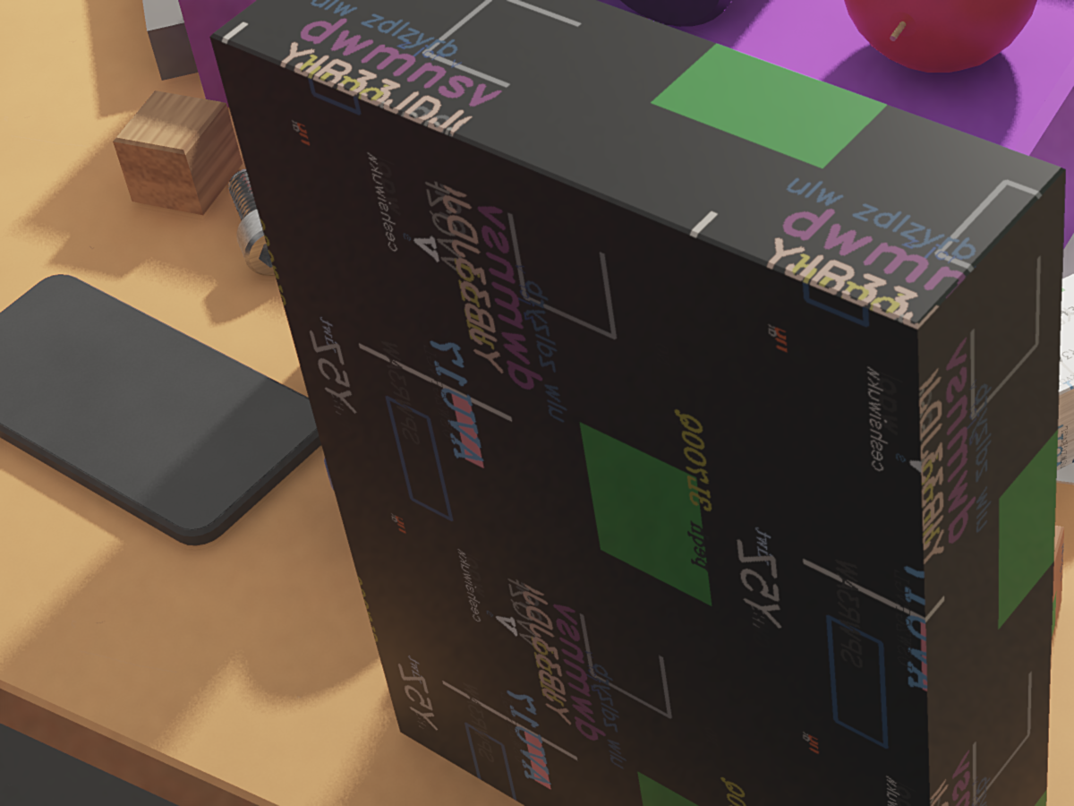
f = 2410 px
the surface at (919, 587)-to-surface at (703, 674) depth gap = 3.6 in.
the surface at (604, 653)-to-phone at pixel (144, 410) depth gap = 9.6 in.
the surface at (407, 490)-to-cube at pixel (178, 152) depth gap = 11.8 in.
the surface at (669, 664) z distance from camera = 25.6 in.
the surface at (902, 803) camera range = 24.3 in.
